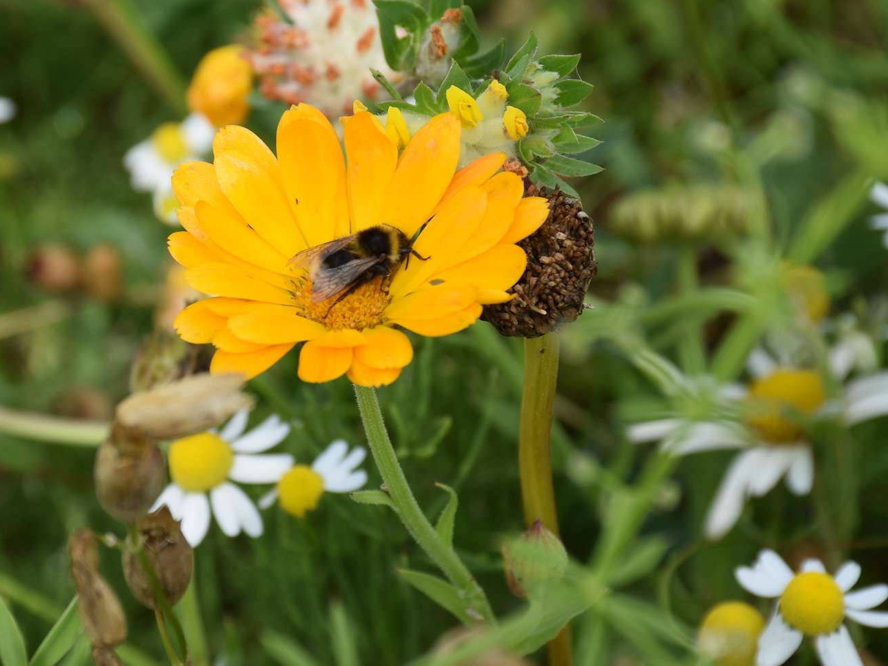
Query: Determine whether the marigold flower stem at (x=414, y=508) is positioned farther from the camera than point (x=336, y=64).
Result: No.
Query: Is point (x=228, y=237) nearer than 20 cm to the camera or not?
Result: No.
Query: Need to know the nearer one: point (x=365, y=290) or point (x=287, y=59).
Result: Point (x=365, y=290).
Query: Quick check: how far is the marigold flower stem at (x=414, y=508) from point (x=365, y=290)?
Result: 3.2 cm.
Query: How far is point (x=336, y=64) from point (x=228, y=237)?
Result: 5.1 cm.
